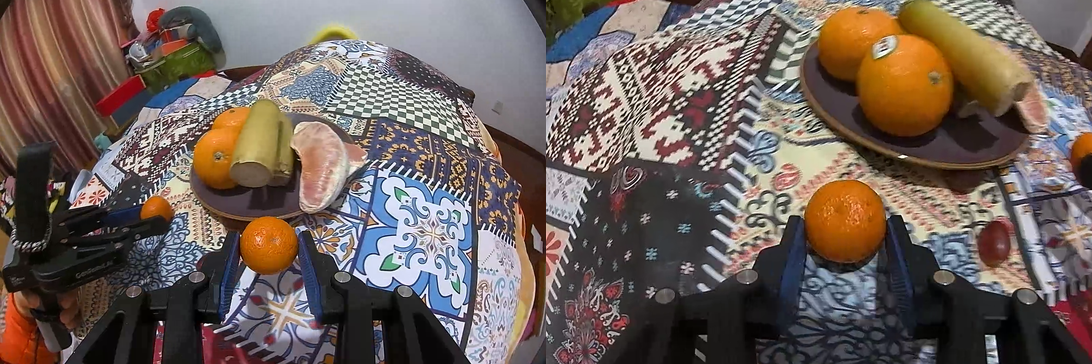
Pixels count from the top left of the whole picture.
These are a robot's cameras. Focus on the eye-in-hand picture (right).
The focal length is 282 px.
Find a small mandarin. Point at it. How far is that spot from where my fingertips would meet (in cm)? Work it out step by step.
Where the fingertips would meet: pixel (847, 226), depth ~ 13.1 cm
Small mandarin: pixel (846, 222), depth ~ 11.1 cm
Ahead = object depth - fingertip depth = 11.1 - 13.1 = -2.0 cm
Right of the fingertips ~ 0.0 cm
Down from the fingertips ~ -0.7 cm
Straight-line distance = sqrt(ahead**2 + right**2 + down**2) = sqrt((-2.0)**2 + 0.0**2 + (-0.7)**2) = 2.1 cm
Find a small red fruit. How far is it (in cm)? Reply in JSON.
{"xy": [996, 241], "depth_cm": 13.3}
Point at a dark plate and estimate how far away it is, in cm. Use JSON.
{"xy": [843, 105], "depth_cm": 18.8}
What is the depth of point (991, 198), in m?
0.17
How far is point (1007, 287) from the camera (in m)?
0.12
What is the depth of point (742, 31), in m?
0.22
